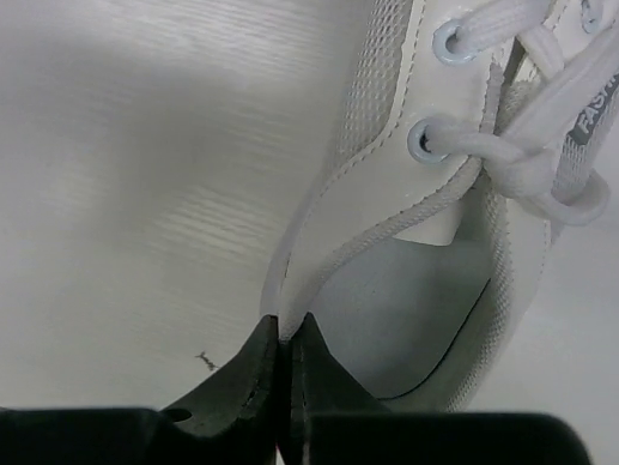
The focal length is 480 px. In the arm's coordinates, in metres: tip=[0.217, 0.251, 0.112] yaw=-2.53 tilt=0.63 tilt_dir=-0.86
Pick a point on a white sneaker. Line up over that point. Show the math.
White sneaker: at (449, 61)
Spot straight below the gripper: (309, 258)
Error right in the picture ≈ 0.039 m
Error up in the picture ≈ 0.071 m
Picture right, in the arm's axes = (cos(yaw), sin(yaw)) = (cos(-2.53), sin(-2.53)) = (-0.819, -0.574)
Picture up, in the arm's axes = (-sin(yaw), cos(yaw)) = (0.574, -0.819)
Move = error right × picture right + error up × picture up = 0.039 × (-0.819, -0.574) + 0.071 × (0.574, -0.819) = (0.009, -0.081) m
Target = tip + move = (0.217, 0.251) + (0.009, -0.081) = (0.226, 0.170) m
Distance to move = √(0.009² + (-0.081)²) = 0.081 m
Lined up already (within 0.02 m)? 0.081 ≥ 0.02, so no
